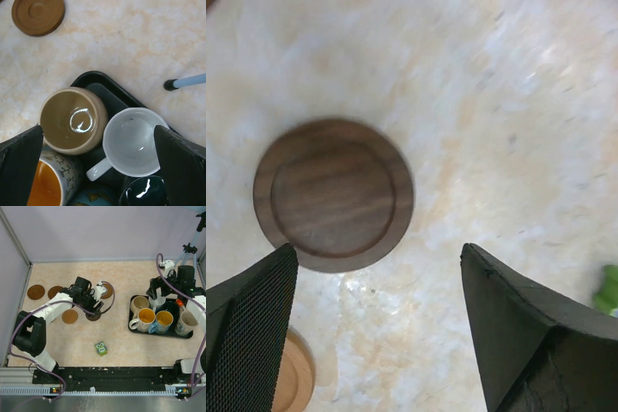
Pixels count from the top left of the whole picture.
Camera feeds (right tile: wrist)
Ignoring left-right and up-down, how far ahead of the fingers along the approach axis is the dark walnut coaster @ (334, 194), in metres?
0.057 m.
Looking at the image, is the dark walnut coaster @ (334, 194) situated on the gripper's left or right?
Left.
